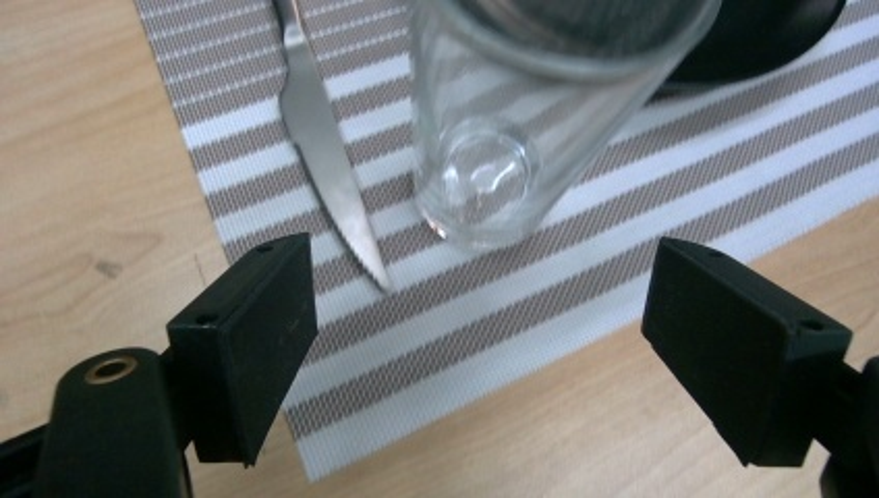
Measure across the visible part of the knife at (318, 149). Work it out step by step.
Real size: about 1.9 cm
Endpoints: (299, 156), (343, 142)
Size in the image = sqrt((343 - 299)^2 + (156 - 142)^2) = 46 px
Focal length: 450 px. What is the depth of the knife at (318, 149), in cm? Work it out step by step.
Depth = focal length * real size / size in the image = 450 * 1.9 / 46 = 18.6 cm
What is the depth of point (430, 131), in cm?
19.5
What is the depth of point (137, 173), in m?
0.18
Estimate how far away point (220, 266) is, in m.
0.17
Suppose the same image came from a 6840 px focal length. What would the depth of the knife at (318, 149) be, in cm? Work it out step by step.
Depth = focal length * real size / size in the image = 6840 * 1.9 / 46 = 282.5 cm
